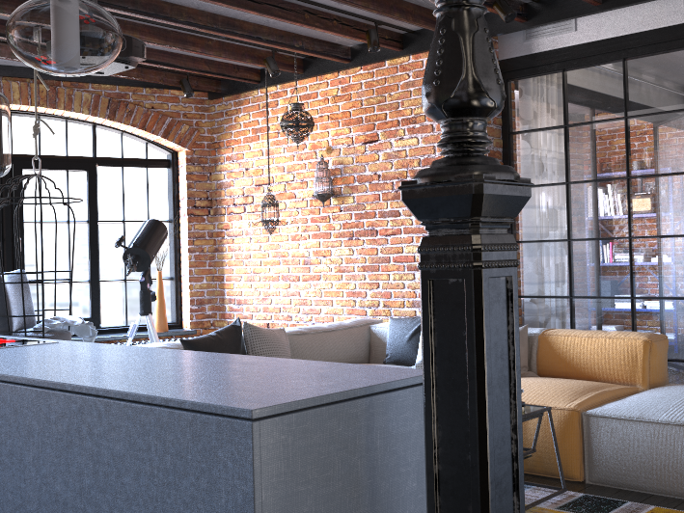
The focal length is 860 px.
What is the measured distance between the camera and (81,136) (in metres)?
43.5

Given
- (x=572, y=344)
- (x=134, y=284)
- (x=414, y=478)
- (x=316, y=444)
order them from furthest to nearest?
(x=134, y=284)
(x=572, y=344)
(x=414, y=478)
(x=316, y=444)

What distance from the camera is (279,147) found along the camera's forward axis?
23.4 feet

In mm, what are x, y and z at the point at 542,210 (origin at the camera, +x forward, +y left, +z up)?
(5690, -1347, 307)

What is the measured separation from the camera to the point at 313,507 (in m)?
1.73

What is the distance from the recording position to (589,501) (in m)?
3.76

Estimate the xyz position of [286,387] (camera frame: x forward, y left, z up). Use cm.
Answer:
(189, 12, -29)

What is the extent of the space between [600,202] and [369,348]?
1865 millimetres

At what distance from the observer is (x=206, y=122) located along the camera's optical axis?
7.74 m

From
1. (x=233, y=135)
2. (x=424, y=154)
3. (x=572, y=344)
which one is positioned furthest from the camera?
(x=233, y=135)

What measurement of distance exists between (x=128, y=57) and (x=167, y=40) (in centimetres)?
147

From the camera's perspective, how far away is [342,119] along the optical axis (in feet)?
21.8

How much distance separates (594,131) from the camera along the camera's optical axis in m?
5.42

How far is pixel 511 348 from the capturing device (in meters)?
1.69

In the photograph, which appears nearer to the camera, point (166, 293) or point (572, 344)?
point (572, 344)

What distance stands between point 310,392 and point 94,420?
55 centimetres

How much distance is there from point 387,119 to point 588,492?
3300mm

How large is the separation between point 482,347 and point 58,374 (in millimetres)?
1192

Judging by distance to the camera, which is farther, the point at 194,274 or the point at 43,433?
the point at 194,274

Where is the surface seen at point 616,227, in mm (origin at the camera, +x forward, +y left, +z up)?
(5331, -1734, 185)

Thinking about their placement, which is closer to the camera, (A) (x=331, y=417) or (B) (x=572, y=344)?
(A) (x=331, y=417)

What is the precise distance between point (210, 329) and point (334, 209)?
5.96 feet

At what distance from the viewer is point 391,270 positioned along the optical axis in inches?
249
